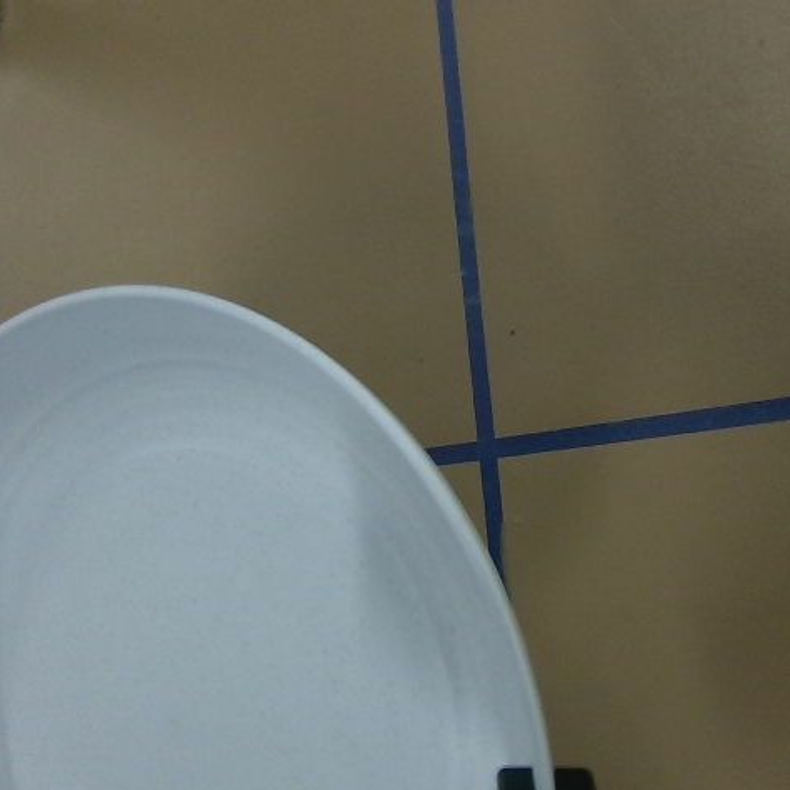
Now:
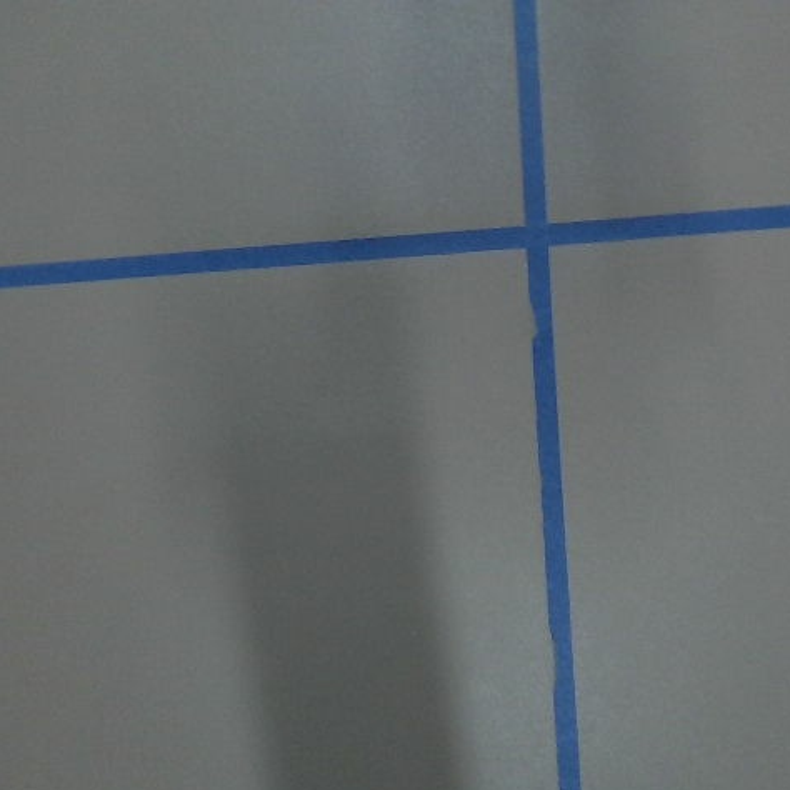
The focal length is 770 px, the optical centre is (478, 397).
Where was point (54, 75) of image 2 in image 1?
out of view
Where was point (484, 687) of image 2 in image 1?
out of view
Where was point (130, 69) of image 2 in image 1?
out of view
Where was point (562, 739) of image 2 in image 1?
out of view
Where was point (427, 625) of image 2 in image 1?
out of view
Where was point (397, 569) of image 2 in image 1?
out of view
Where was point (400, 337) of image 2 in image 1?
out of view
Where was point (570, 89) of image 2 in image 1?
out of view
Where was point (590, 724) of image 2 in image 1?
out of view
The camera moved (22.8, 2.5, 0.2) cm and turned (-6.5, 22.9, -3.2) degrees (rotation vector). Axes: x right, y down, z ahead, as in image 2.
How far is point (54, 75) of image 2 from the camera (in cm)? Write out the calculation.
In image 1: out of view, so can't triangulate
Estimated depth ≈ 35.5 cm
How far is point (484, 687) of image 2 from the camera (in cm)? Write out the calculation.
In image 1: out of view, so can't triangulate
Estimated depth ≈ 35.4 cm
